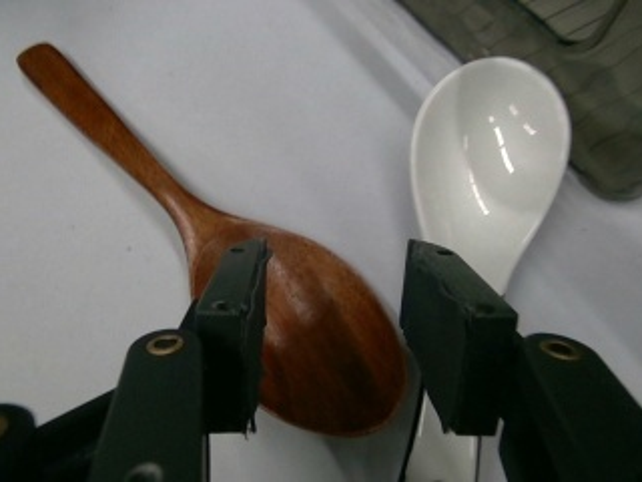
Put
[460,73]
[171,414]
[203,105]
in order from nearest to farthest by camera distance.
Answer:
1. [171,414]
2. [460,73]
3. [203,105]

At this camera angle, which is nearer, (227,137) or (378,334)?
(378,334)

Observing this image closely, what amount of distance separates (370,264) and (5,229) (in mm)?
119

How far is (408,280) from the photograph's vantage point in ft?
0.300

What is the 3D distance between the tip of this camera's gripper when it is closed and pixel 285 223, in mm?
27

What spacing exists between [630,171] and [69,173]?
173 mm

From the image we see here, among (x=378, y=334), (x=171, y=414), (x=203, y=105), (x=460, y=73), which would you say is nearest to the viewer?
(x=171, y=414)

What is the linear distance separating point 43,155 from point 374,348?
0.135 metres

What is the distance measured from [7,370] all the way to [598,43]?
0.179 metres

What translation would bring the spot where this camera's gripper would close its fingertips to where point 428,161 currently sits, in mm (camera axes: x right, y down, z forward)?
(30, -29, 16)

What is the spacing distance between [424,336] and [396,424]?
0.127 feet

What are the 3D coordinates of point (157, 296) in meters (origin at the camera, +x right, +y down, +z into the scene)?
(-0.048, 0.016, 0.125)

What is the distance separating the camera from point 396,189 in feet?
0.452

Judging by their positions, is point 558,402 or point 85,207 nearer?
point 558,402

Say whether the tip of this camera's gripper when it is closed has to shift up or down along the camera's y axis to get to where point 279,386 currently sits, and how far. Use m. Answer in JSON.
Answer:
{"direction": "down", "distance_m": 0.024}

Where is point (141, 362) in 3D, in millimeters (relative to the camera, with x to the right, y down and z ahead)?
(-25, 17, 59)

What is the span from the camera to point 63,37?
0.571ft

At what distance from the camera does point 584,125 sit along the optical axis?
4.96 inches

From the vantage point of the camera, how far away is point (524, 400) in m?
0.063

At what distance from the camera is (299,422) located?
89 mm

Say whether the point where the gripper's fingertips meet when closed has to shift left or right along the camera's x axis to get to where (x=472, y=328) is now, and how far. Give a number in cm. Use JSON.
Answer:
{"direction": "right", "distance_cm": 2.1}

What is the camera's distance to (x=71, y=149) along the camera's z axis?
149mm

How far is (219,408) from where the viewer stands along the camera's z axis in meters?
0.067

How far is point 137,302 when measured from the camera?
0.125m

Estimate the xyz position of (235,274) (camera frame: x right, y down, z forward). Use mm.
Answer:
(-16, 6, 78)

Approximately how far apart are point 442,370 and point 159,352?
0.046m

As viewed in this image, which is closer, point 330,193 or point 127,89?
point 330,193
